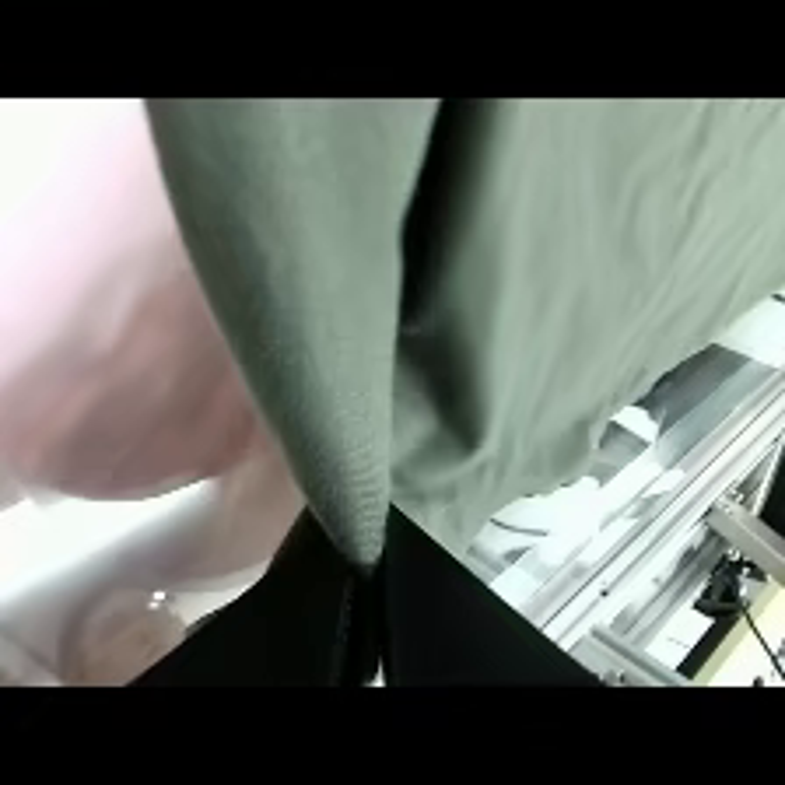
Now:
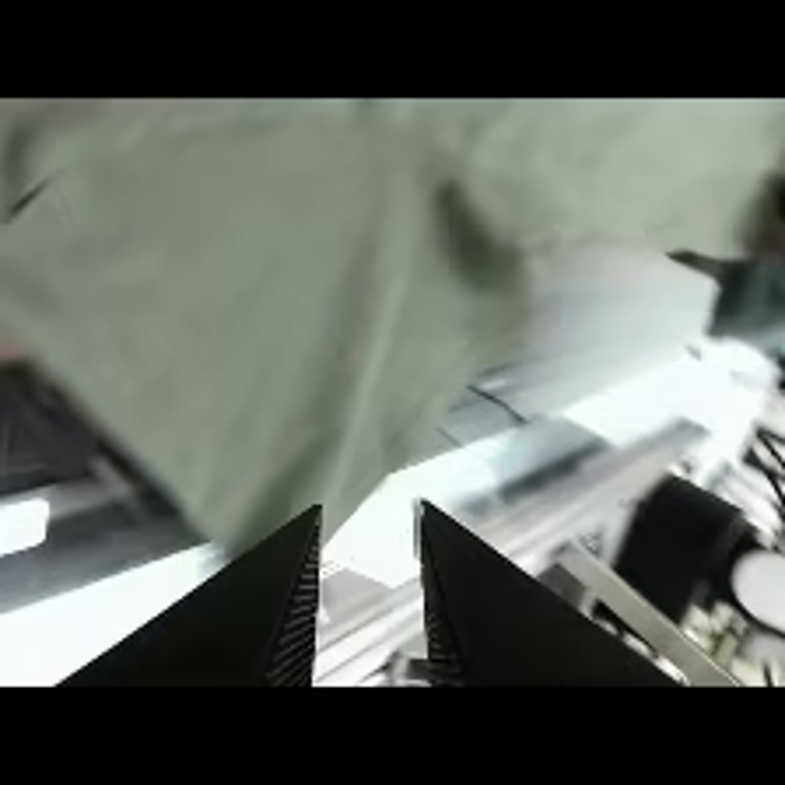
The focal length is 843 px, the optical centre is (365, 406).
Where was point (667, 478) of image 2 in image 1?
out of view
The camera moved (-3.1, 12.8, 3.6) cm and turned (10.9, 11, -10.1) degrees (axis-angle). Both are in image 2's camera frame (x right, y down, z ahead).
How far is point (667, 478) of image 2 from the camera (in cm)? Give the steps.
Same point in image 1: out of view, so can't triangulate
Depth ~ 70.7 cm
